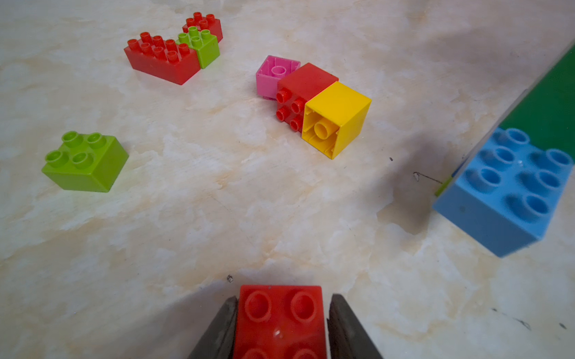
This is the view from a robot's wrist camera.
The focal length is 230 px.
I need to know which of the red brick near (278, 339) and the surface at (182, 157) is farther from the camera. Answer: The surface at (182, 157).
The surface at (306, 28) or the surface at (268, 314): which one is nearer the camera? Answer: The surface at (268, 314).
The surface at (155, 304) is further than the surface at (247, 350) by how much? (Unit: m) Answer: 0.041m.
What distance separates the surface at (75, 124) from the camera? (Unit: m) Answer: 0.180m.
